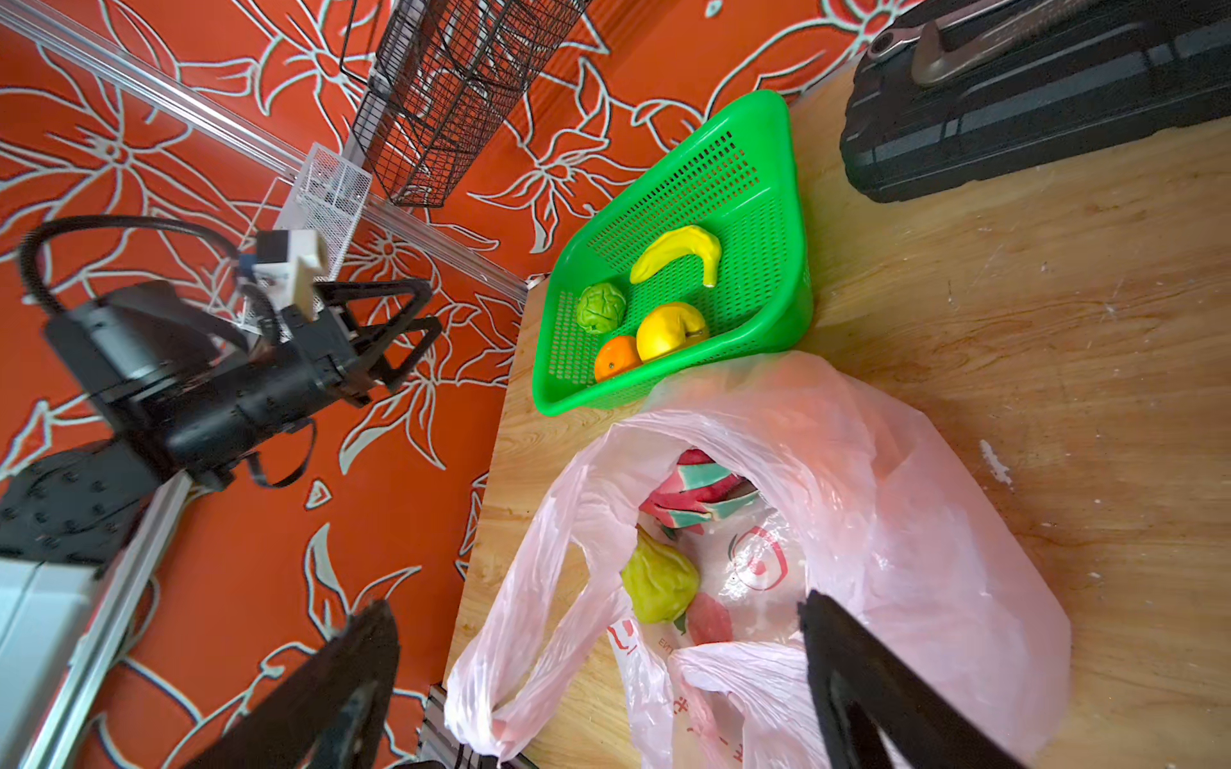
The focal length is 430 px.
x, y, z in mm of the banana relative to the camera (x right, y down, z forward)? 105, -151, 533
